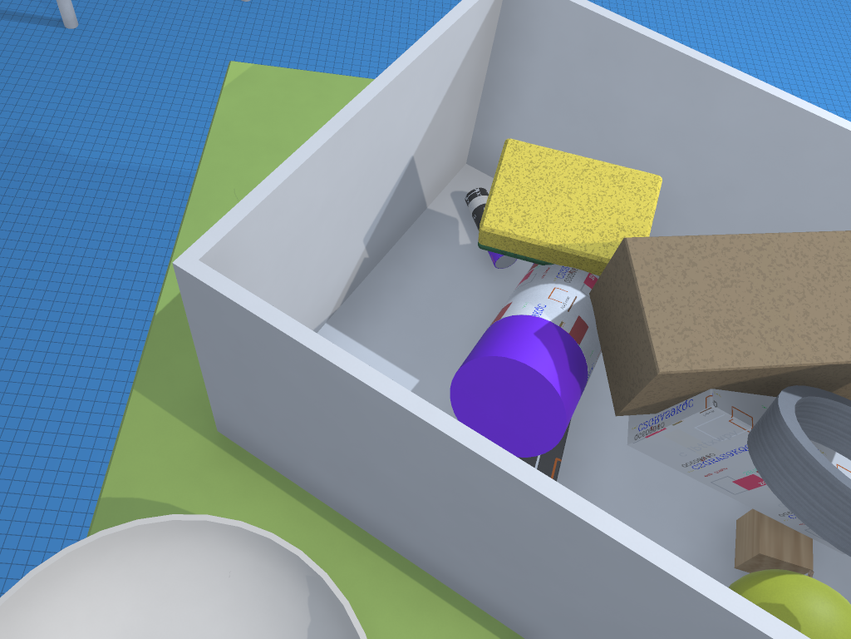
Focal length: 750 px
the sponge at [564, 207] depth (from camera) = 0.412 m
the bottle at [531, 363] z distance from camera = 0.349 m
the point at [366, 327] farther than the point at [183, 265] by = 0.192 m
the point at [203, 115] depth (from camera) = 1.502 m
